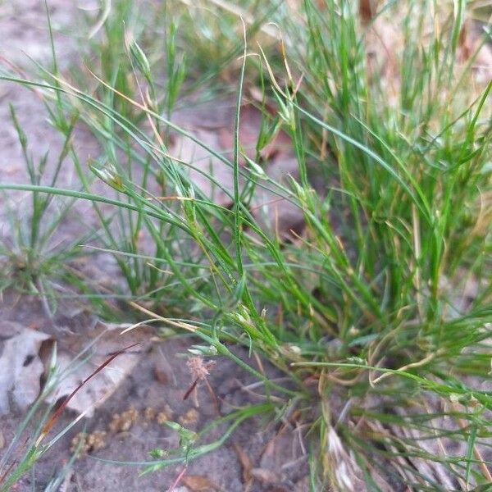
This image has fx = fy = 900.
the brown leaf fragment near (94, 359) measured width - 0.022 m
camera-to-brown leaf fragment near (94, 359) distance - 0.283 m
